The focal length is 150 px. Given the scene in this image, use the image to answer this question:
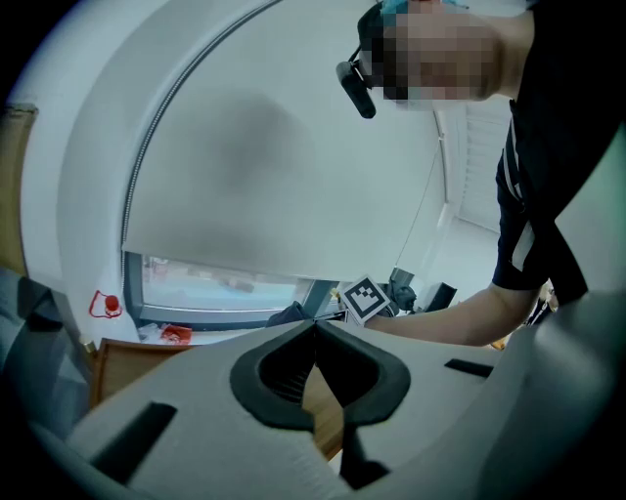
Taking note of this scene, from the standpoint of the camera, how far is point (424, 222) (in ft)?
5.503

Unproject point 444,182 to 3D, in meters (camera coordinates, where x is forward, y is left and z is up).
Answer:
(2.019, -2.349, 1.209)

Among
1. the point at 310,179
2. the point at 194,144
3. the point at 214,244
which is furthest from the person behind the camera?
the point at 310,179

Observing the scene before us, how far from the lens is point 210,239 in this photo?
34.6cm

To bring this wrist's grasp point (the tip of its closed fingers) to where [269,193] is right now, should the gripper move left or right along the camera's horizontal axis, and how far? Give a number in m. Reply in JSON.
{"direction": "left", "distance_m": 0.137}

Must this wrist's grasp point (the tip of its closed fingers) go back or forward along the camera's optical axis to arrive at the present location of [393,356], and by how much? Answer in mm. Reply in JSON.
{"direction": "back", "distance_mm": 56}

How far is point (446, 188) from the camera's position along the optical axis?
218.7cm

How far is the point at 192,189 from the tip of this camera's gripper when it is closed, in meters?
0.392

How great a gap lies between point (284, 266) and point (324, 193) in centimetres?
30.4

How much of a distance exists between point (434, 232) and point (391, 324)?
326.0 centimetres

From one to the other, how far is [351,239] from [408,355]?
2.314ft

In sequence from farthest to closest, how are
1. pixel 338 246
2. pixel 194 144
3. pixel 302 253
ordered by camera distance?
1. pixel 338 246
2. pixel 302 253
3. pixel 194 144

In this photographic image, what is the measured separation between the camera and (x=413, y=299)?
1.958 meters

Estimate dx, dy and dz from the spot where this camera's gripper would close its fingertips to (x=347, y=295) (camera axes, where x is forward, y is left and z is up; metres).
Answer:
(0.133, -0.049, -0.026)

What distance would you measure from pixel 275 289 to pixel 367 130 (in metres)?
1.057

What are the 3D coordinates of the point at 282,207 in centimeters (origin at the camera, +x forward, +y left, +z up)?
(44.6, 9.9, 12.9)

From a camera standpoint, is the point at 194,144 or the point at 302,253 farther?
the point at 302,253

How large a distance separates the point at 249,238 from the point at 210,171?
0.688 feet

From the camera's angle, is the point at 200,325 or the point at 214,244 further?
the point at 200,325

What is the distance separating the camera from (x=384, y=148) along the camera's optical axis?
0.664 m

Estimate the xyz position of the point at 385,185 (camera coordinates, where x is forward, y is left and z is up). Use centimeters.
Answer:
(77.5, -41.8, 37.4)

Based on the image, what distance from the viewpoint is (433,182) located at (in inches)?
58.80

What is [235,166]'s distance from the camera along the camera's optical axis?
32.1 cm

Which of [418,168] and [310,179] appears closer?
[310,179]

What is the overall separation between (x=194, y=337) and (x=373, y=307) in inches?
25.86

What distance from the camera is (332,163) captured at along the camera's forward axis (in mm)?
501

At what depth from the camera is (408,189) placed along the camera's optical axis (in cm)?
101.6
